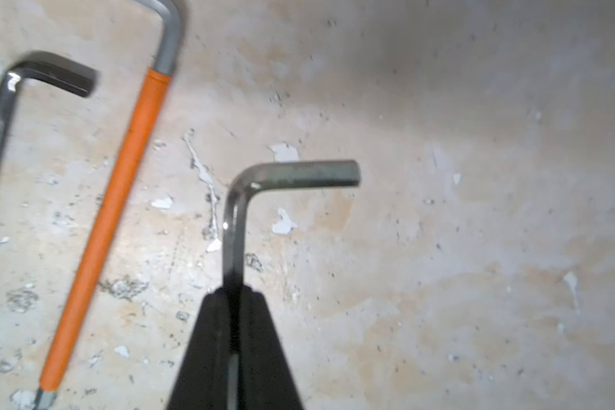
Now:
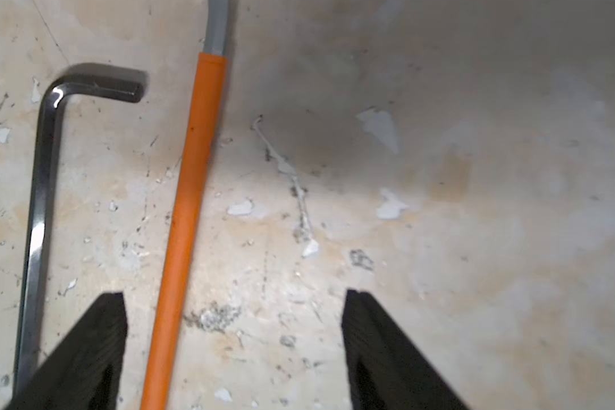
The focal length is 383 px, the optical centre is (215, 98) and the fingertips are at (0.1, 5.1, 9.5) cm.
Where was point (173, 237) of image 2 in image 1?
[100, 216]
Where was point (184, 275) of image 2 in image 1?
[104, 249]
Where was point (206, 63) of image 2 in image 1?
[152, 79]
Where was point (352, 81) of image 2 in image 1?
[272, 117]
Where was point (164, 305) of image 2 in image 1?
[83, 271]
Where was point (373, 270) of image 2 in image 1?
[261, 271]
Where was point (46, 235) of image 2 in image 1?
out of view
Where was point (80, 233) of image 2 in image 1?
[19, 198]
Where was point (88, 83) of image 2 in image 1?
[46, 72]
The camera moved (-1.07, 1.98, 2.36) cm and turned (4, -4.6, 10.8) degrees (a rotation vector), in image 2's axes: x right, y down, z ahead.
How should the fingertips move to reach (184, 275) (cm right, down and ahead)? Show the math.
Match in image 1: (104, 249)
Lens distortion: small
Without the rotation = (104, 249) rotated by (-4, 4.6, -10.8) degrees = (166, 294)
Shift in y = 294 - 275 = 19 px
Pixels from centre = 294 - 98 = 196 px
Depth = (focal length · move down - pixels from centre · move ahead) / shift = (383 · 1.98 - 196 · 2.36) / 19 = (758.34 - 462.56) / 19 = 295.78 / 19 = 15.6 cm
Right of the camera ≈ -1.3 cm
Down from the camera ≈ 6.7 cm
Offset = (right, down, depth) - fingertips = (-1.3, 6.7, 15.6) - (0.1, 5.1, 9.5) = (-1.4, 1.6, 6.1) cm
Between the fingers? no
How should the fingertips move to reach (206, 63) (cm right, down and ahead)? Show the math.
Match in image 1: (152, 79)
Lens distortion: small
Without the rotation = (152, 79) rotated by (-4, 4.6, -10.8) degrees = (183, 115)
Shift in y = 115 - 63 = 52 px
Pixels from centre = 115 - 98 = 17 px
Depth = (focal length · move down - pixels from centre · move ahead) / shift = (383 · 1.98 - 17 · 2.36) / 52 = (758.34 - 40.12) / 52 = 718.22 / 52 = 13.8 cm
Right of the camera = (x - centre x) · depth / focal length = (206 - 215) · 13.8 / 383 = -0.3 cm
Down from the camera = (y - centre y) · depth / focal length = (63 - 98) · 13.8 / 383 = -1.3 cm
Offset = (right, down, depth) - fingertips = (-0.3, -1.3, 13.8) - (0.1, 5.1, 9.5) = (-0.4, -6.4, 4.3) cm
Between the fingers? no
